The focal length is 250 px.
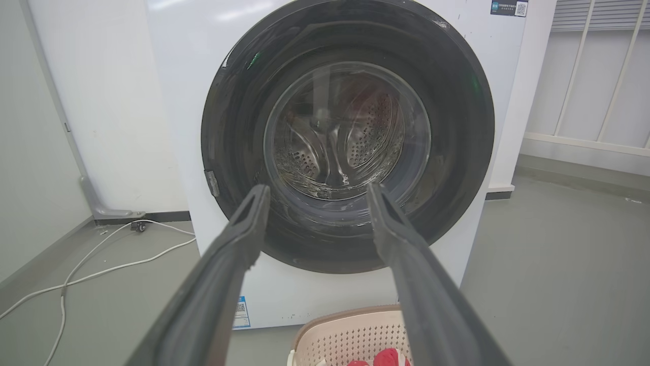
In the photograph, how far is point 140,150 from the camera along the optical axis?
39.67 inches

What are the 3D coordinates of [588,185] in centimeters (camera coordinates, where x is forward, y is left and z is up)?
(134.3, -150.9, -5.1)

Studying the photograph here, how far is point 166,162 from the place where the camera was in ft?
3.40

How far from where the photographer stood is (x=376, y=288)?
602mm

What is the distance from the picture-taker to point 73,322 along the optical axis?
2.218 feet

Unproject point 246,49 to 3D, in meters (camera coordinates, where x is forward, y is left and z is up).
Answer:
(0.353, 0.110, 0.181)

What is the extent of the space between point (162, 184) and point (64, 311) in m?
0.53

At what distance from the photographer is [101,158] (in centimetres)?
100.6

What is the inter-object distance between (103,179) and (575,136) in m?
2.51

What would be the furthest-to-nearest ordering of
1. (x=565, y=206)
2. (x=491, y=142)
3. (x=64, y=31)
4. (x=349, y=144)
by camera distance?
(x=565, y=206) → (x=64, y=31) → (x=349, y=144) → (x=491, y=142)

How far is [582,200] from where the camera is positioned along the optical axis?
47.25 inches

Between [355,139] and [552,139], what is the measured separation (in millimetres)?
1673

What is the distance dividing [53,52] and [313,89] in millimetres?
1070

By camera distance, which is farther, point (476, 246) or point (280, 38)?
point (476, 246)

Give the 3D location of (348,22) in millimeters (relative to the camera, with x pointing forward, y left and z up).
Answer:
(347, -36, 217)

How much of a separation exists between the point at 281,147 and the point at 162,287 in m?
0.69

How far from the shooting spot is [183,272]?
0.85 meters

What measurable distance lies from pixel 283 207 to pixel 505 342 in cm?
63.5

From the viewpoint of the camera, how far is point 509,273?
2.664 ft

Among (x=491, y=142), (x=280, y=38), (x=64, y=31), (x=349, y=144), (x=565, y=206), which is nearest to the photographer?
(x=280, y=38)

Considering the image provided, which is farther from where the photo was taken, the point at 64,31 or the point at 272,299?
the point at 64,31

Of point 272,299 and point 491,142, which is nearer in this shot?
point 491,142

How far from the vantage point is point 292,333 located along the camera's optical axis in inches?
25.05
